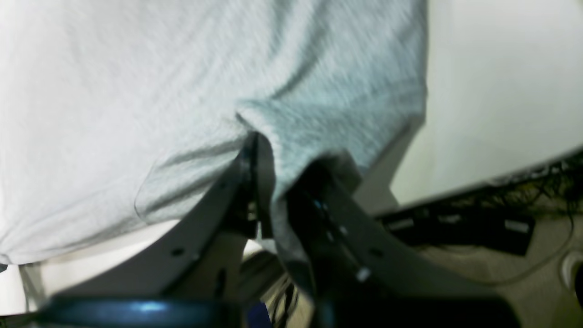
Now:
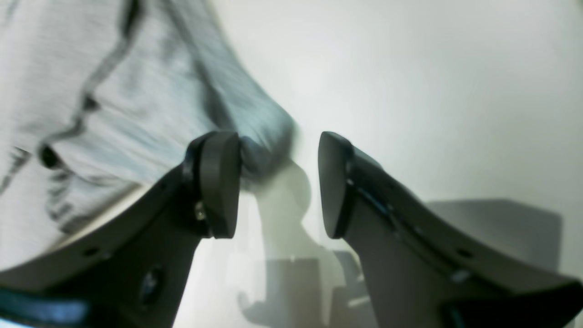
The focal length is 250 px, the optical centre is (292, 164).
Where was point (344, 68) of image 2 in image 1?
out of view
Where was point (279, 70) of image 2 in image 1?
out of view
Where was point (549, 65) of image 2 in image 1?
out of view
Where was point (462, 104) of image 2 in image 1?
out of view
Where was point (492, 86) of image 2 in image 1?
out of view
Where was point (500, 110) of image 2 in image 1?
out of view
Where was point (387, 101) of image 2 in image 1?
out of view
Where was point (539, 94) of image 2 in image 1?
out of view
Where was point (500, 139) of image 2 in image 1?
out of view
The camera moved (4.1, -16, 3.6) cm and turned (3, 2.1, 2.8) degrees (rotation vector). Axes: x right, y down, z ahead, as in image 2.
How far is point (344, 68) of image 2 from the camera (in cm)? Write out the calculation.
Match in image 1: out of view, so can't triangulate
Estimated depth ≈ 12.6 cm
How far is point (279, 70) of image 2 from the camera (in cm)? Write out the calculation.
Match in image 1: out of view, so can't triangulate
Estimated depth ≈ 13.8 cm
